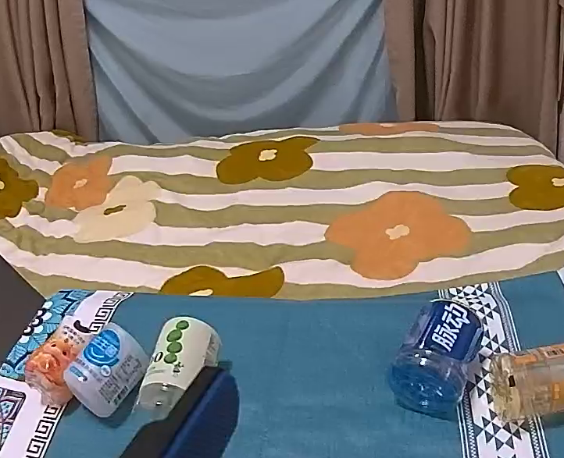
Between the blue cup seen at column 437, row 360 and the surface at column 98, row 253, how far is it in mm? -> About 895mm, straight-line.
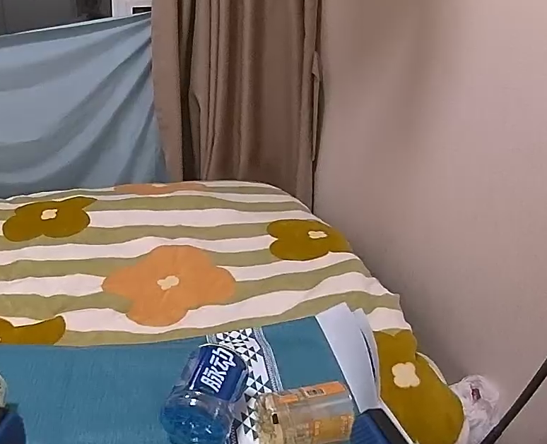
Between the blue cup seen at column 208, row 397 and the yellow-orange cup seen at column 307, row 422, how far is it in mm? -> About 90mm, straight-line.
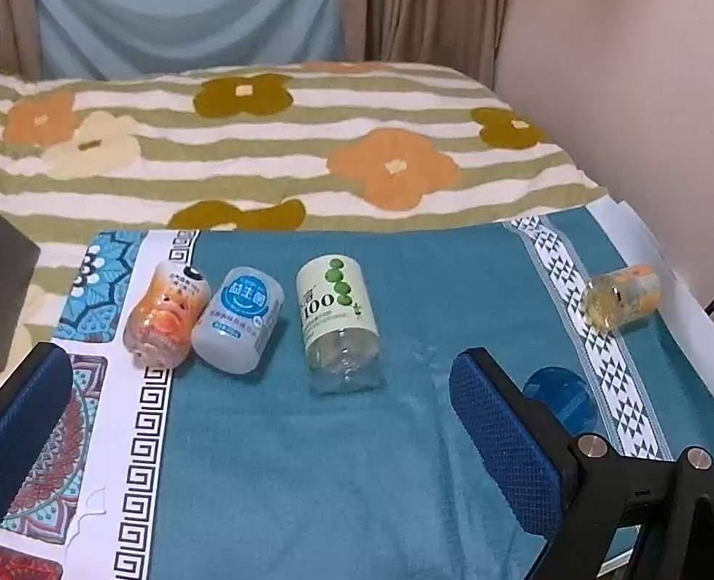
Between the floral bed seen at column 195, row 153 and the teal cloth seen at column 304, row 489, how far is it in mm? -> About 797mm, straight-line.
